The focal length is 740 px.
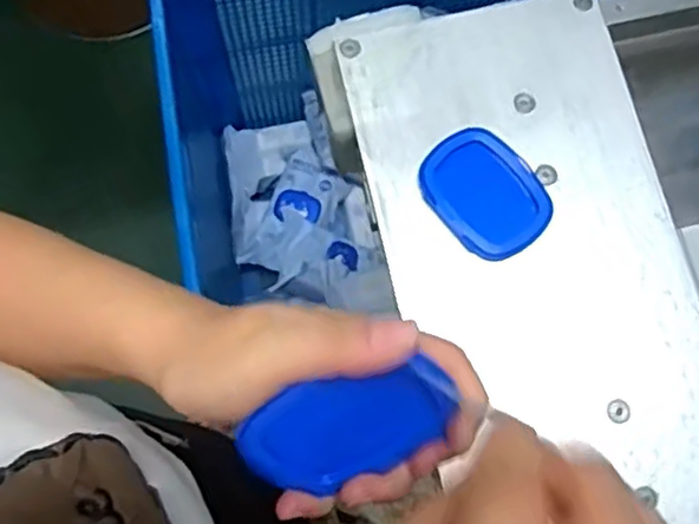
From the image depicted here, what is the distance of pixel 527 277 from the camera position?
0.46 meters

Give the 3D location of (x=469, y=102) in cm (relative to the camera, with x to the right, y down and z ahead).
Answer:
(7.7, -10.3, 47.6)

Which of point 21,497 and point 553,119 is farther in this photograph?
point 553,119

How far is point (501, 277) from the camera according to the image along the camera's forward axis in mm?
462

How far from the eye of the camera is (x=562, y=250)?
456 millimetres

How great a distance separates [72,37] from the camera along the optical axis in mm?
1567

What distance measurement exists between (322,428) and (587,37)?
1.109 feet

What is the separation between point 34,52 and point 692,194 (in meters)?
1.56

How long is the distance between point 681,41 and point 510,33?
0.15 meters

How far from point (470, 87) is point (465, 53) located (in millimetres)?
25

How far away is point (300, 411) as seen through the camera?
27.3 cm

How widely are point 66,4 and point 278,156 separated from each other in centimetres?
53.0

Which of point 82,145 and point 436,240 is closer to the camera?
point 436,240

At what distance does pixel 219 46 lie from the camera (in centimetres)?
128.3

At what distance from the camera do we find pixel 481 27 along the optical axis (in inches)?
19.30

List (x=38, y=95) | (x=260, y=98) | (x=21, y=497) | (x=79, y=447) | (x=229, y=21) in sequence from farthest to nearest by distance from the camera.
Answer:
(x=38, y=95) → (x=260, y=98) → (x=229, y=21) → (x=79, y=447) → (x=21, y=497)

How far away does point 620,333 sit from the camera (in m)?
0.44

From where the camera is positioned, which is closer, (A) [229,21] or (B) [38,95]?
(A) [229,21]

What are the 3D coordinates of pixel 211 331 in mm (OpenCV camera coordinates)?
(-49, 25, 266)

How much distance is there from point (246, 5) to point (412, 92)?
0.71 metres

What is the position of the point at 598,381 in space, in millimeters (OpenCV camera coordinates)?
(147, 71, 439)

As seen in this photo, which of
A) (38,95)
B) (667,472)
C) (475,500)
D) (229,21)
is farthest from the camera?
(38,95)

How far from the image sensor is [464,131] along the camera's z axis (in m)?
0.47
